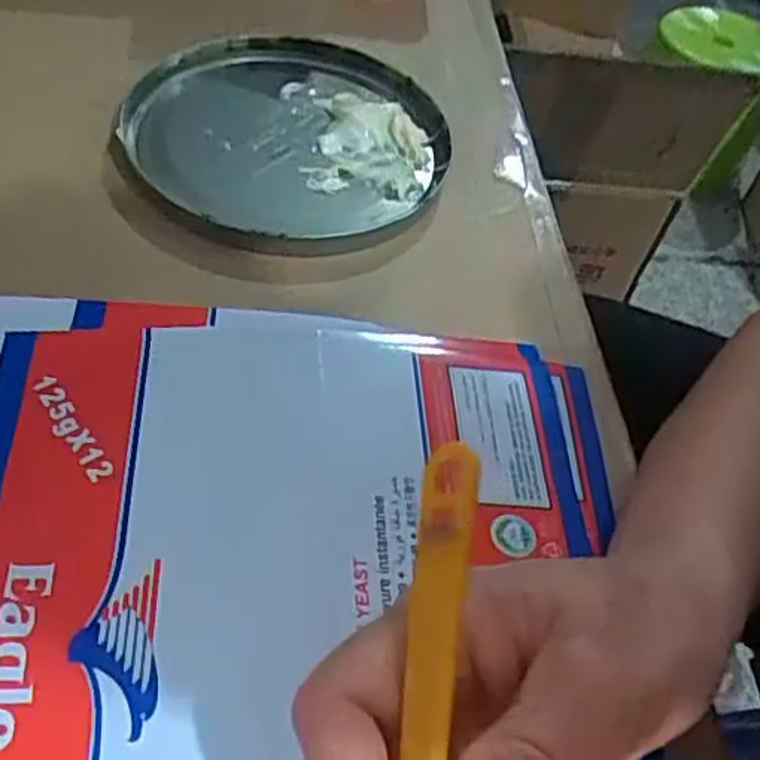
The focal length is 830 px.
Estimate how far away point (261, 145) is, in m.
0.43
